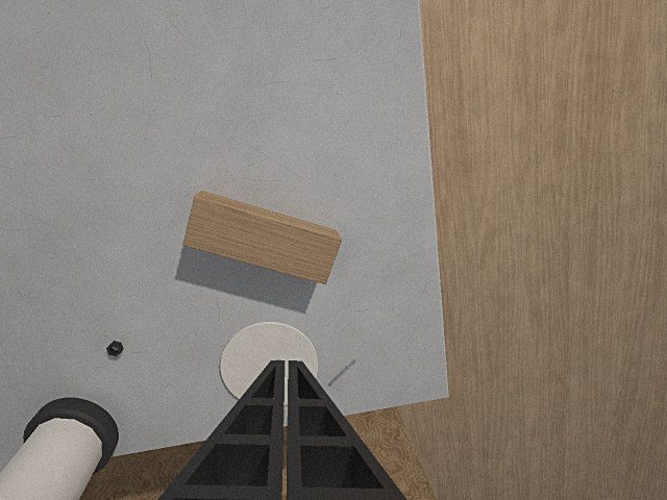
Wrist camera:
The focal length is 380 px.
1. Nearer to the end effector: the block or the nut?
Nearer: the block
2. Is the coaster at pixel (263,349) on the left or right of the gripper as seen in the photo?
Looks like left.
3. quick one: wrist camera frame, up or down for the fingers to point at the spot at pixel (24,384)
Down in the wrist-cam view.
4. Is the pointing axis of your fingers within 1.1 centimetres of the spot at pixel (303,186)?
No.
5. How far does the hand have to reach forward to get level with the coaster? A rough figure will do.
Something like 23 centimetres.
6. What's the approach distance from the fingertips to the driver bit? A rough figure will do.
About 24 centimetres along the axis.
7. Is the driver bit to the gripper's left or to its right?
From what I can see, right.
